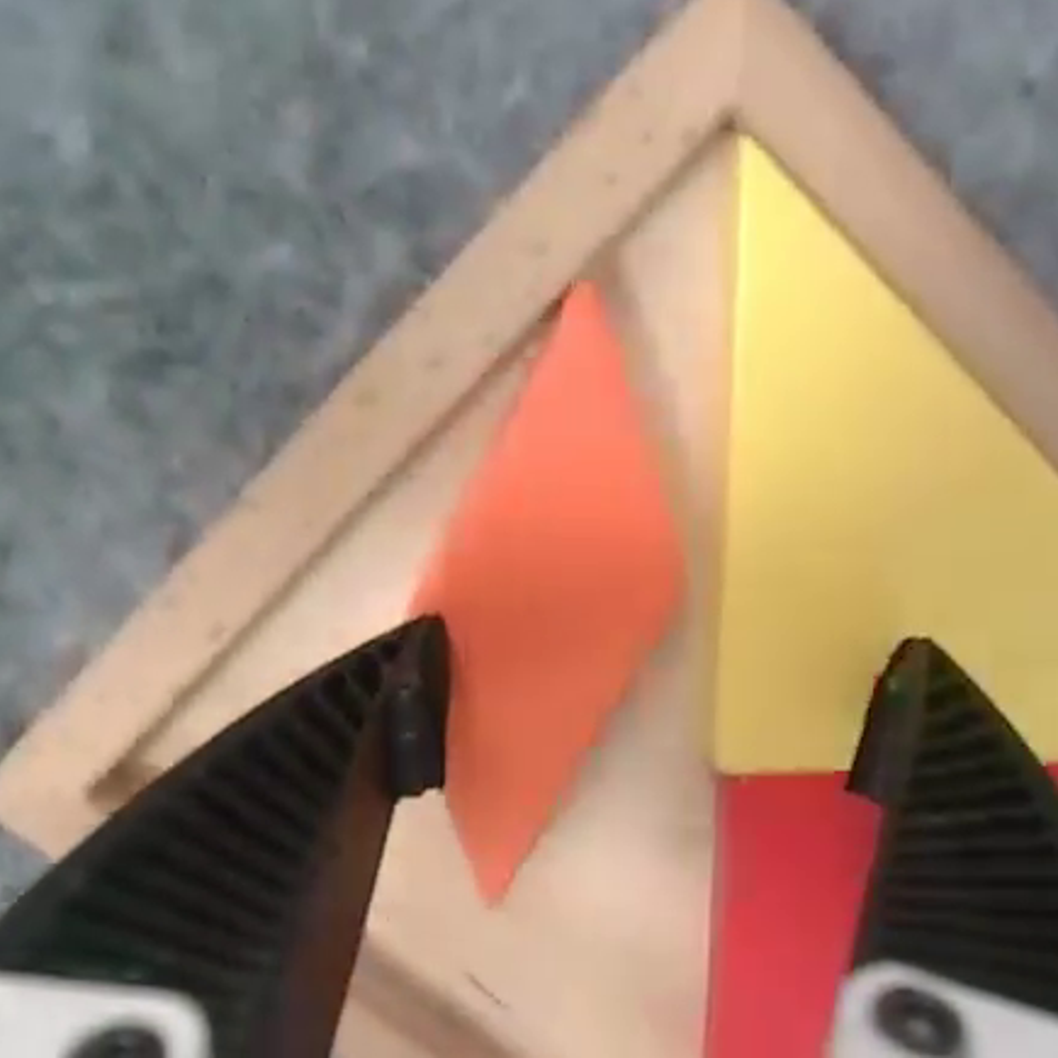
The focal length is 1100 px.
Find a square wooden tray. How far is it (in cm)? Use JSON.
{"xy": [509, 259], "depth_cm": 11.3}
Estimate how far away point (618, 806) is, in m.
0.139
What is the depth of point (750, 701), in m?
0.127
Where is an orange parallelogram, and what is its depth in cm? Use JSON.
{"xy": [546, 572], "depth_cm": 12.5}
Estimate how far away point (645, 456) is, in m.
0.120
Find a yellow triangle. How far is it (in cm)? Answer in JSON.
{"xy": [898, 475], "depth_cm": 11.9}
